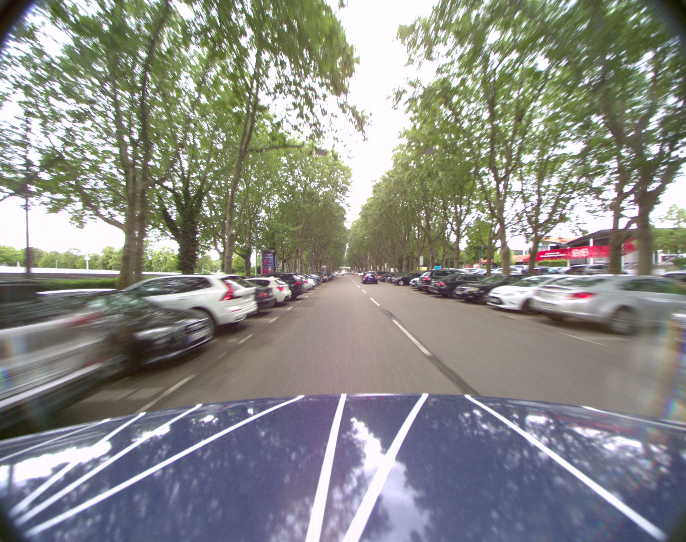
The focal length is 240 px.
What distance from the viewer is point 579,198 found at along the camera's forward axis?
25.3 m

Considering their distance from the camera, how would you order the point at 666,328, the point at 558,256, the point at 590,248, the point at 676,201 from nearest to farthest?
the point at 666,328 → the point at 676,201 → the point at 590,248 → the point at 558,256

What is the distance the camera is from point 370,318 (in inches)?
330

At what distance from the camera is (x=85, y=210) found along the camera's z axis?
19.4 meters

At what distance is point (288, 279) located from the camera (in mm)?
13589

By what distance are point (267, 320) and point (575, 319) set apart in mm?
9015

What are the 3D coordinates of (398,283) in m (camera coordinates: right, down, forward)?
(5.87, 1.03, 26.13)

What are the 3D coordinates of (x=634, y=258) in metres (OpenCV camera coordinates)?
(10.53, -0.54, 8.74)

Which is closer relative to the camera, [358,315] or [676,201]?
[358,315]

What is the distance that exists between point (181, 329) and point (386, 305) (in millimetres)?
8547

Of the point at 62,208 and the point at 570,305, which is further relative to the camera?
the point at 62,208

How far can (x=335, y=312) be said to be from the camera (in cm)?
993

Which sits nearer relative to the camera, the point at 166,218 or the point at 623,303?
the point at 623,303

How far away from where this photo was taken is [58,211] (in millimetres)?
18415

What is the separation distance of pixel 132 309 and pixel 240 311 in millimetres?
2191

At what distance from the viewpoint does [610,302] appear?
5.81m

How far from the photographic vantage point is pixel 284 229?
2764cm

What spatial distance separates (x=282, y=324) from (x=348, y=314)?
260 cm

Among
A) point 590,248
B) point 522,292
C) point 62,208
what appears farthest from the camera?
point 590,248

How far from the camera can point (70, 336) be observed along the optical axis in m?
2.42

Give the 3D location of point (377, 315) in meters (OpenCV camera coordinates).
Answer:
(1.21, 1.53, 8.83)

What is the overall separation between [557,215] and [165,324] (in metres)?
35.7

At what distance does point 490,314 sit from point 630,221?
6237 mm
